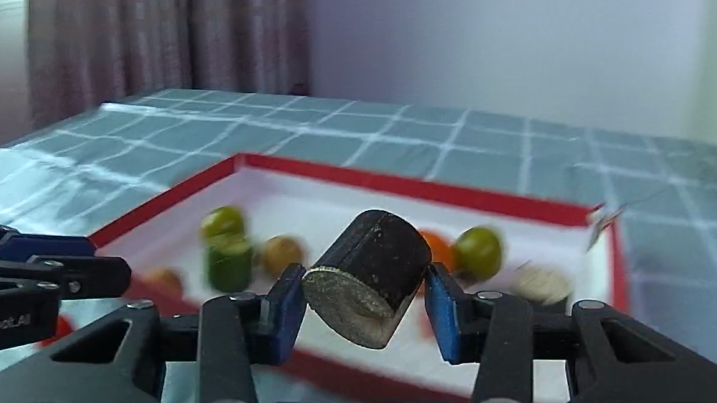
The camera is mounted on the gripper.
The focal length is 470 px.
Work out how far the green fruit at (479, 247) is from the camera's viewpoint. Reply in plain English.
28.3 cm.
teleop here, will the green fruit at (479, 247) fit between the pads at 1 cm open?
No
Not the length, the width: how wide is the short dark-skinned sugarcane stub? Reply in plain English.
I'd say 2.8 cm.
I need to know which of the shallow red-rimmed white cardboard tray and the short dark-skinned sugarcane stub is farther from the camera. Reply in plain English.
The shallow red-rimmed white cardboard tray lies farther out.
Longest side of the short dark-skinned sugarcane stub — how long? Reply in plain English.
4.0 cm or so.
What is the true 3D distance from the short dark-skinned sugarcane stub at (361, 286) to the shallow red-rimmed white cardboard tray at (309, 201)? Reply in plain English.
I get 28.1 cm.
